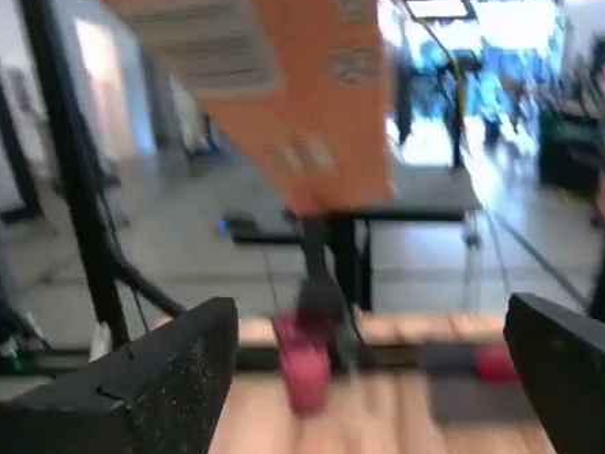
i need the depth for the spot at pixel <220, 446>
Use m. Roughly 0.65m
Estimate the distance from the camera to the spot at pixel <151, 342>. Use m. Roughly 0.08m
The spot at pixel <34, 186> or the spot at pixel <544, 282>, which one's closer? The spot at pixel <544, 282>
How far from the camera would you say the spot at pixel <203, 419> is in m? Roughly 0.09m
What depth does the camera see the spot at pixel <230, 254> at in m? Roughly 3.45m
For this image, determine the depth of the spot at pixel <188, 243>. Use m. Roughly 3.72m
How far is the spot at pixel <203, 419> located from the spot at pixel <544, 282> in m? Roughly 3.14m
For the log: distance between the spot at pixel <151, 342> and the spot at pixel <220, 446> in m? Roughly 0.65m
